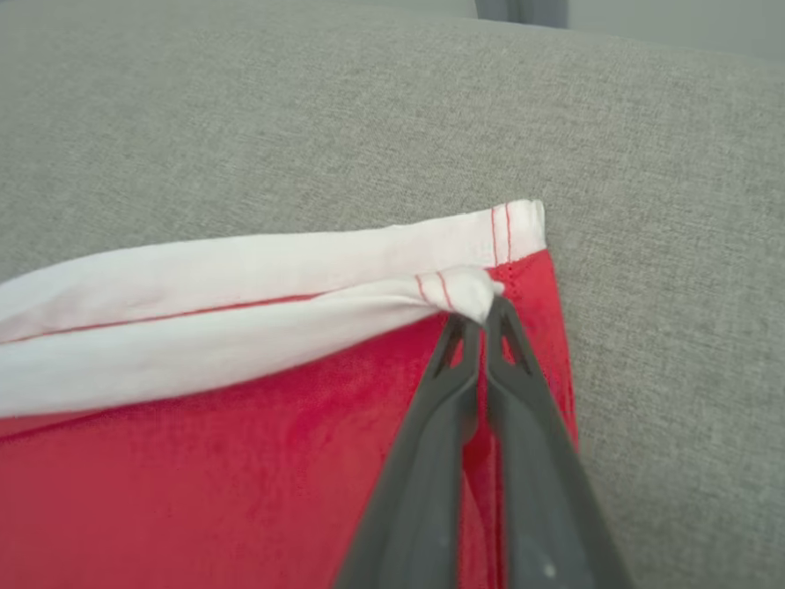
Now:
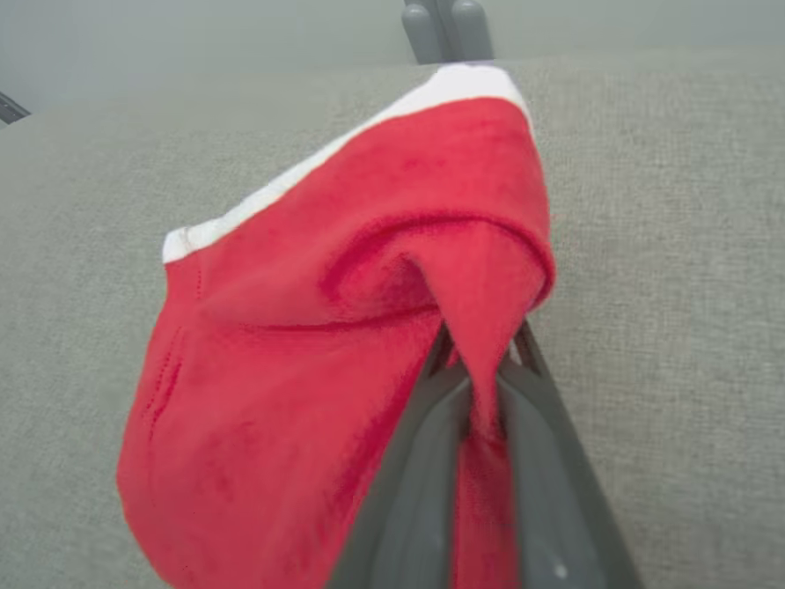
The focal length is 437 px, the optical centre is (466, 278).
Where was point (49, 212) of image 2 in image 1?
out of view
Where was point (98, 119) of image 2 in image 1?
[75, 20]
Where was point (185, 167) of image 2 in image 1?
[147, 105]
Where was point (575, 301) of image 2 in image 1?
[635, 455]
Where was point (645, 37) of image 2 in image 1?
[756, 37]
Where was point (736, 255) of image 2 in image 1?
out of view
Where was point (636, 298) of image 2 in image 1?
[734, 475]
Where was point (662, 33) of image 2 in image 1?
[778, 36]
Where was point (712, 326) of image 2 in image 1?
out of view
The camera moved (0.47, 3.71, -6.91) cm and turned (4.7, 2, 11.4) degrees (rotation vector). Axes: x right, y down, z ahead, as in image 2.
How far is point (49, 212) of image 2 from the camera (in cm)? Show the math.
In image 1: out of view, so can't triangulate
Depth ≈ 29.7 cm
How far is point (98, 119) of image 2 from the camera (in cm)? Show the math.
In image 1: (75, 20)
Lens distortion: too large to triangulate
Depth ≈ 34.7 cm
